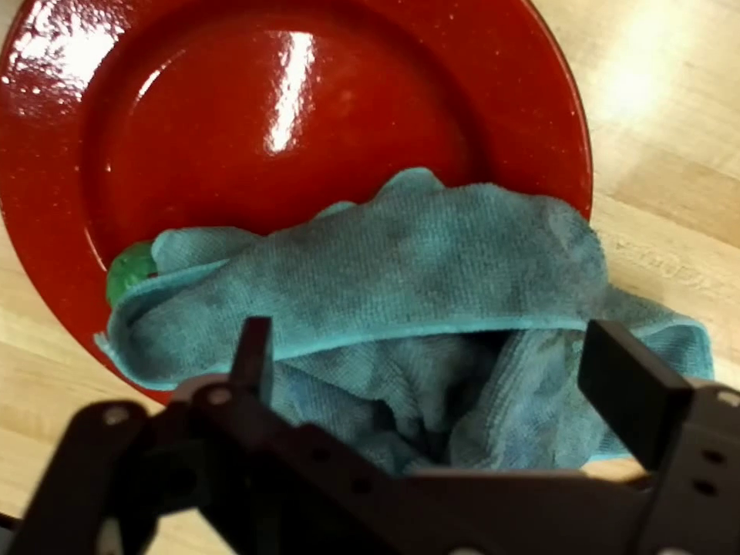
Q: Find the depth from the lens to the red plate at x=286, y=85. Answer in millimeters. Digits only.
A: 235
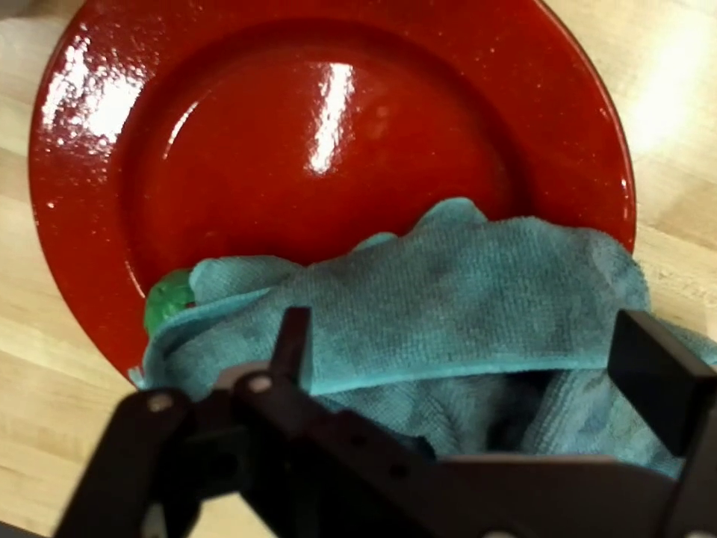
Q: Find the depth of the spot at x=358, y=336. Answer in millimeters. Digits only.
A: 196
